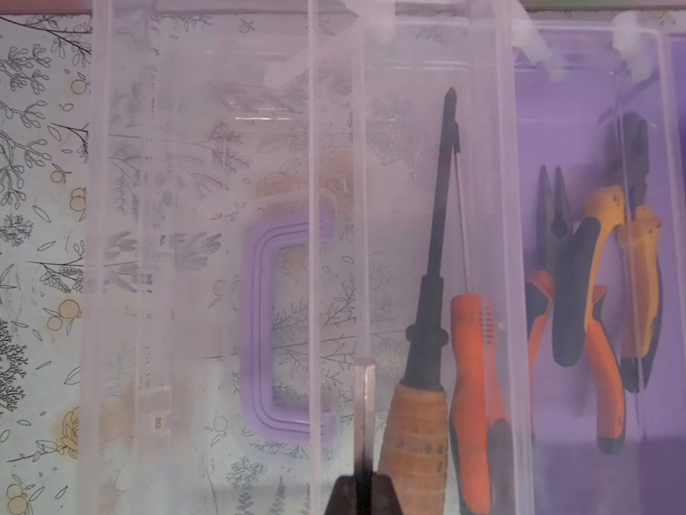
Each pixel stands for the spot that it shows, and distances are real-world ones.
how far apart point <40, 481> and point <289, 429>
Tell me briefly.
approx 14.6 centimetres
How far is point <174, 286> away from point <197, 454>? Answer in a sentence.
That's roughly 9.5 centimetres.
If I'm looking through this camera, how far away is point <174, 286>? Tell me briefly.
Approximately 24.0 centimetres.
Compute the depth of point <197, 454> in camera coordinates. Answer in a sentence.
I'd say 22.7 centimetres.
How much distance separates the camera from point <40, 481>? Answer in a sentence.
That's 22.6 centimetres.
